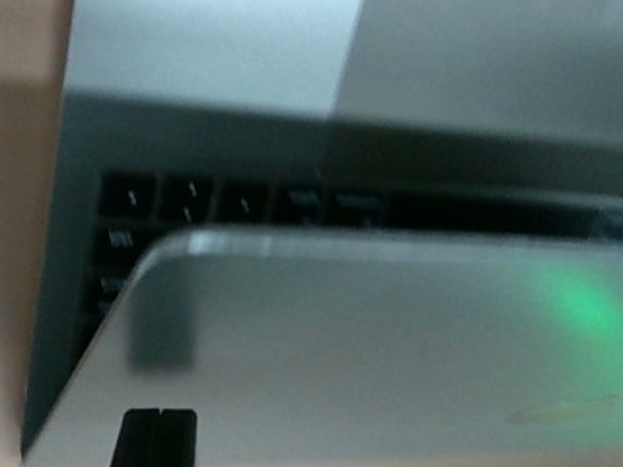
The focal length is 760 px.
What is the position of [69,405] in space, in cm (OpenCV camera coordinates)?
(-6.8, 4.8, 20.9)

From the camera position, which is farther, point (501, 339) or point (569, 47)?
point (569, 47)

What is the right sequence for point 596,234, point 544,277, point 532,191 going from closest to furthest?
point 544,277, point 532,191, point 596,234

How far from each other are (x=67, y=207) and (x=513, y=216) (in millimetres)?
165

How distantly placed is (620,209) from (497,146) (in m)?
0.07

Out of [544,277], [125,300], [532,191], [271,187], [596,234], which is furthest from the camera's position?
[596,234]

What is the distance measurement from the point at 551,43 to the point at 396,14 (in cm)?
6.1

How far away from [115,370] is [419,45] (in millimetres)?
139

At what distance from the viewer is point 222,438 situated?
263mm

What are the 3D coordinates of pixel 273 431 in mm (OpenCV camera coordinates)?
(-14, 67, 266)

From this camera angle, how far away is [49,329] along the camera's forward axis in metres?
0.24

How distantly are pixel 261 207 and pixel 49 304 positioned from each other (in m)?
0.08

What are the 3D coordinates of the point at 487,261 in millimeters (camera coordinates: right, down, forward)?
(37, 6, 169)

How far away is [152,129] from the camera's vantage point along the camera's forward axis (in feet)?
0.73

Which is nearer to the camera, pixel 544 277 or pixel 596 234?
pixel 544 277

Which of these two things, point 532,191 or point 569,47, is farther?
point 532,191

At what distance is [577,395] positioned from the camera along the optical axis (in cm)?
29.4

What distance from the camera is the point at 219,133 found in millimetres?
233

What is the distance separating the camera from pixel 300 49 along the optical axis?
9.04 inches

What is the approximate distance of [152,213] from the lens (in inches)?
9.36

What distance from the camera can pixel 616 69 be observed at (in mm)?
278

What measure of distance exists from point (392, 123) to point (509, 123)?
0.150 ft

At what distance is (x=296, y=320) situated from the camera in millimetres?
178
